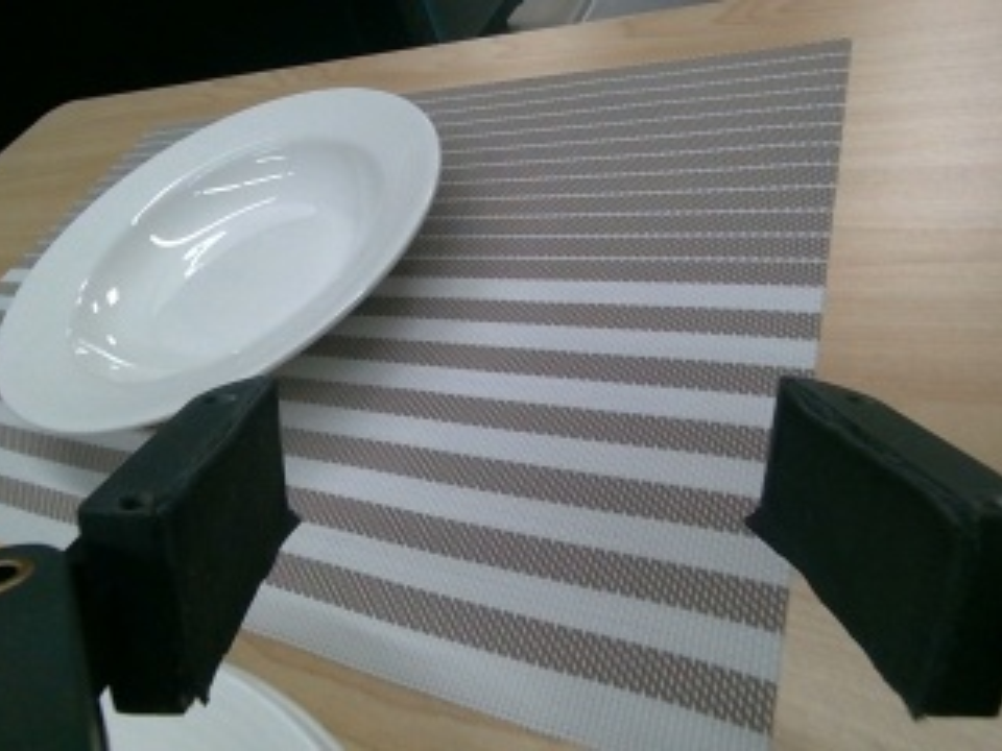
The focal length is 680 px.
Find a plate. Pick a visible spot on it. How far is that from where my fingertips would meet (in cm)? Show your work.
Where the fingertips would meet: at (522, 414), depth ≈ 11.2 cm
Plate: at (214, 251), depth ≈ 34.0 cm
Ahead = object depth − fingertip depth = 34.0 − 11.2 = 22.8 cm
Right of the fingertips ≈ -13.6 cm
Down from the fingertips ≈ -6.8 cm
Total distance = √(ahead² + right² + down²) = √(22.8² + (-13.6)² + (-6.8)²) = 27.4 cm
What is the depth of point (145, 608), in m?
0.07
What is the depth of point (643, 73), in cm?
32.9
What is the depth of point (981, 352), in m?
0.19
